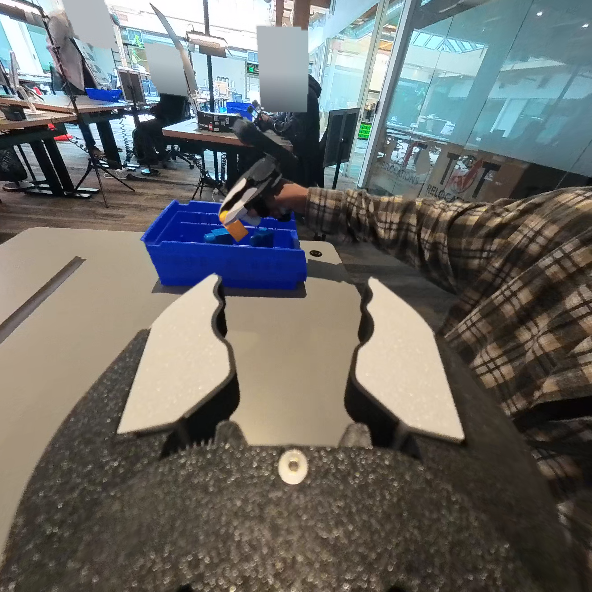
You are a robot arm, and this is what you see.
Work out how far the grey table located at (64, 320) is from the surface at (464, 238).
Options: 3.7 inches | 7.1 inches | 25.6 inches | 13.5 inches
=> 25.6 inches
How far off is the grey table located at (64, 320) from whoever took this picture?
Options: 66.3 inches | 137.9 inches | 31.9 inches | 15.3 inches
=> 15.3 inches
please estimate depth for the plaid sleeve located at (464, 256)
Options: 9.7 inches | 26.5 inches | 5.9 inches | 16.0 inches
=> 16.0 inches
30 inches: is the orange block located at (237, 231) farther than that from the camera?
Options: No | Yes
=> No
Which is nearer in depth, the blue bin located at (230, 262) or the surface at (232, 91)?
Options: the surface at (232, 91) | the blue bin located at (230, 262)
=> the blue bin located at (230, 262)
